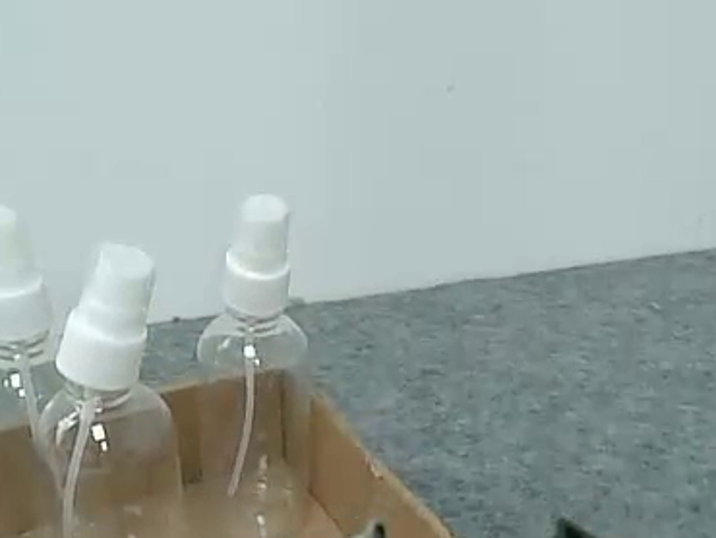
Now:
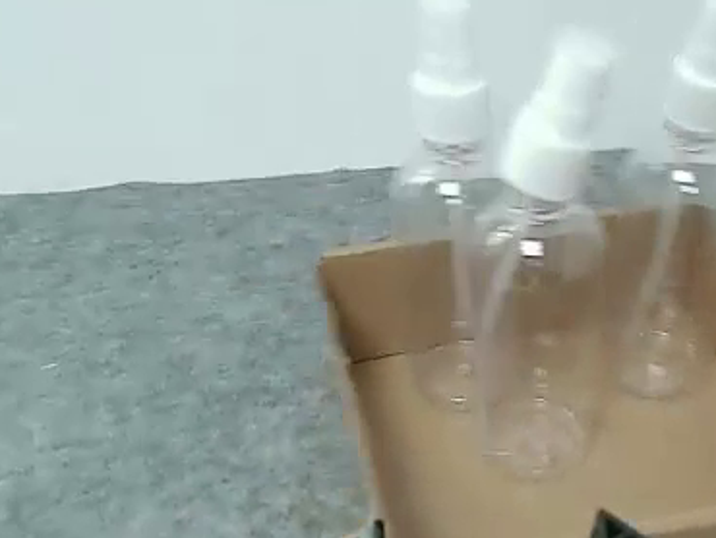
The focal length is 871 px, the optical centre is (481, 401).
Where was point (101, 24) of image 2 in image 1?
out of view
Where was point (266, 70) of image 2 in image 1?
out of view
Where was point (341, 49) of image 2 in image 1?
out of view
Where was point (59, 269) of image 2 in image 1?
out of view
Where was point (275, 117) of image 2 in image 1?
out of view
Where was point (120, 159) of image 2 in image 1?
out of view
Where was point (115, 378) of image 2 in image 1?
out of view
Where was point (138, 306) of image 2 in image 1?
out of view
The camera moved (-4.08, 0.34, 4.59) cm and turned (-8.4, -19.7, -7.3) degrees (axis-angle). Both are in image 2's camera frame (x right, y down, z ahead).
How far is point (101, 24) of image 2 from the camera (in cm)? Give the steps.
Match in image 1: out of view, so can't triangulate
Depth by eye ≈ 48.3 cm
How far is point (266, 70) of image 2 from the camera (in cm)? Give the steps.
Match in image 1: out of view, so can't triangulate
Depth by eye ≈ 51.7 cm
